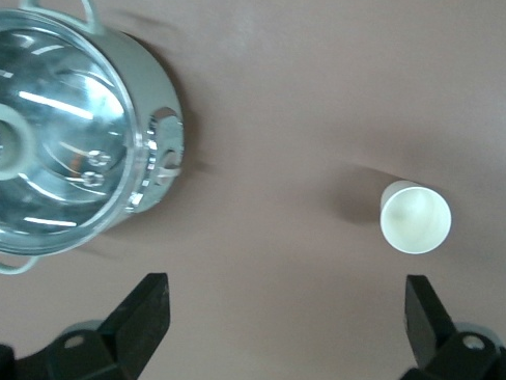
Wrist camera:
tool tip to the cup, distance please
approximately 0.333 meters
